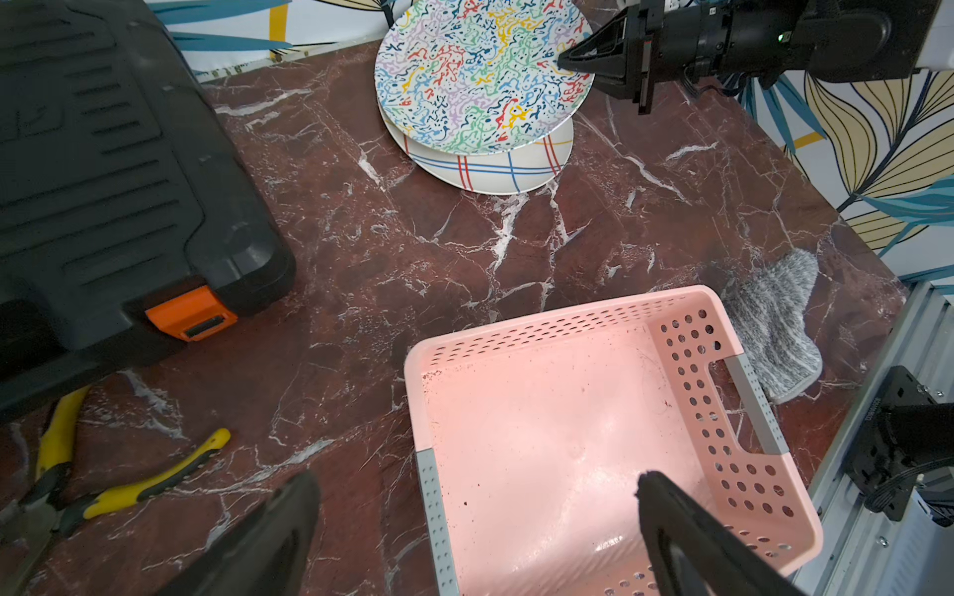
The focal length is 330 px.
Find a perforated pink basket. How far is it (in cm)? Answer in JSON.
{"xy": [558, 402], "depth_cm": 32.9}
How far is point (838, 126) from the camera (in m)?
0.551
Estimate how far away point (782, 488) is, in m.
0.278
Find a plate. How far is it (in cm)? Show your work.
Location: (475, 92)
Opposite edges: (375, 77), (592, 77)
Size in the image = 592 - 375 = 217 px
Physical size ≈ 24.5 cm
Depth = focal length · physical size / size in the image = 330 · 24.5 / 217 = 37.3 cm
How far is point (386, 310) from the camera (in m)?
0.320
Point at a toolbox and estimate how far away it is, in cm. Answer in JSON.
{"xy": [144, 249], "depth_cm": 21.5}
